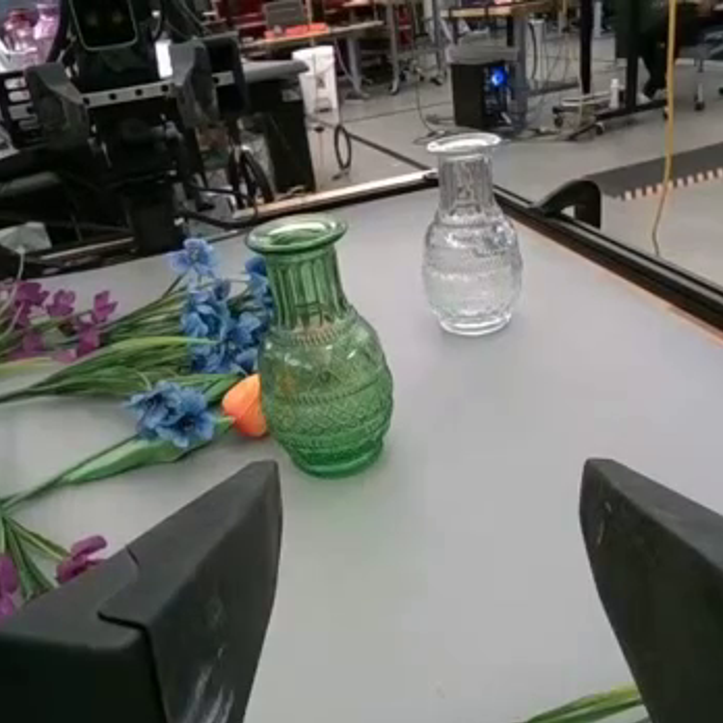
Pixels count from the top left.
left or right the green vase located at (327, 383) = left
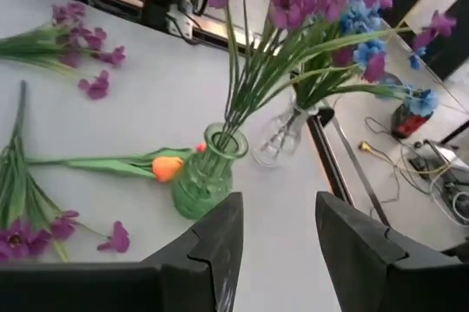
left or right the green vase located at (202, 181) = left
